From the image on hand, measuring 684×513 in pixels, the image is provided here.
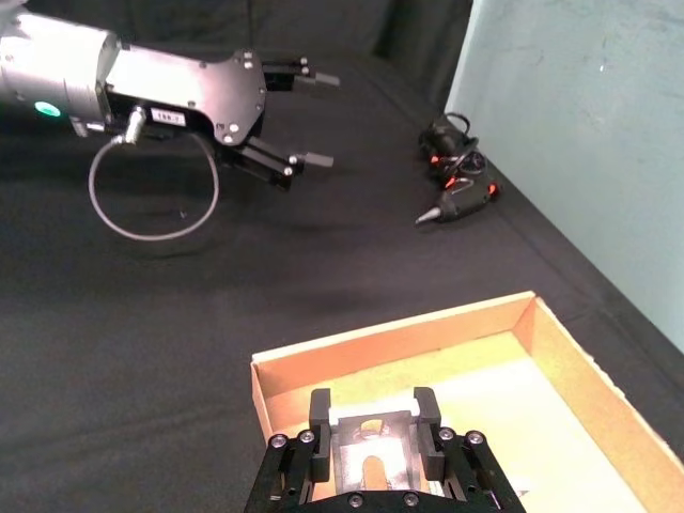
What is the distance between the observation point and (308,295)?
318mm

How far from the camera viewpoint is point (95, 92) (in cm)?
25.0

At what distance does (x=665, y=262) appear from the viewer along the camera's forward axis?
603 millimetres

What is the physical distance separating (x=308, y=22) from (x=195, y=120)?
56.8 centimetres

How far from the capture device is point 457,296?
34.5 cm

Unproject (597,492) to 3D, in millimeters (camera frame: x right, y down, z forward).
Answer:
(152, 139, 246)

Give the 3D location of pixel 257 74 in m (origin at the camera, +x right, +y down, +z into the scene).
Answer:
(-0.058, -0.127, 0.290)

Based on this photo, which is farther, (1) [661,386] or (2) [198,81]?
(1) [661,386]

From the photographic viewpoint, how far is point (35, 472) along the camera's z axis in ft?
0.679

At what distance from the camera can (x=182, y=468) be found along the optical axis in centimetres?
21.8

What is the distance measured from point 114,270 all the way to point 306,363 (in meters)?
0.164

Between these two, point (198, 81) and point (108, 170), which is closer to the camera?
point (198, 81)

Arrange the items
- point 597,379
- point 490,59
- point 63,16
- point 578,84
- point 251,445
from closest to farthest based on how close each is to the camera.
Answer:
1. point 251,445
2. point 597,379
3. point 63,16
4. point 578,84
5. point 490,59

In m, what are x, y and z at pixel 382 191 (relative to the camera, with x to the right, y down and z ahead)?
(0.042, -0.067, 0.432)

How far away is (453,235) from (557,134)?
0.498 m

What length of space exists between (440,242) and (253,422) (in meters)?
0.234

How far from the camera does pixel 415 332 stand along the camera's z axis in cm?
27.2

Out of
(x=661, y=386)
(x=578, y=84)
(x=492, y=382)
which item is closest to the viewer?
(x=492, y=382)

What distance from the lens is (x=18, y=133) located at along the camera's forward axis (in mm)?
402

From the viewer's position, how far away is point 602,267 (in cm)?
69.9

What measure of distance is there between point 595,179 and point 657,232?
0.434 ft

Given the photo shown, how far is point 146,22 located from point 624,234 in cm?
83.2

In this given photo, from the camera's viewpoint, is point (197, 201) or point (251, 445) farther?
point (197, 201)
